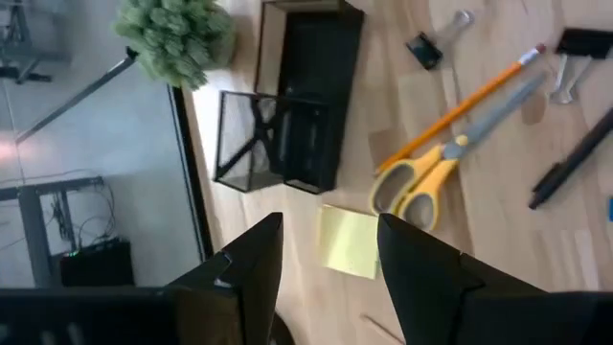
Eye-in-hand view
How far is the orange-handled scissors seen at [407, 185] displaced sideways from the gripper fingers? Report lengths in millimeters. right: 93 mm
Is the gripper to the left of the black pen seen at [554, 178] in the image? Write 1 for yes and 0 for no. 1
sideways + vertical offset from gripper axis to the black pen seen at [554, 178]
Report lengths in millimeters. right: 192 mm and down: 33 mm
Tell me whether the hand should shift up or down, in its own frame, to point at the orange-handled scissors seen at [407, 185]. down
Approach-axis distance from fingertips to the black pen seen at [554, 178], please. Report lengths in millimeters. around 141 mm
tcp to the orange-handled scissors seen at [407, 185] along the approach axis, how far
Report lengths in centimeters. around 20.5 cm
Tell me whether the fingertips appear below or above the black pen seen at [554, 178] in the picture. below
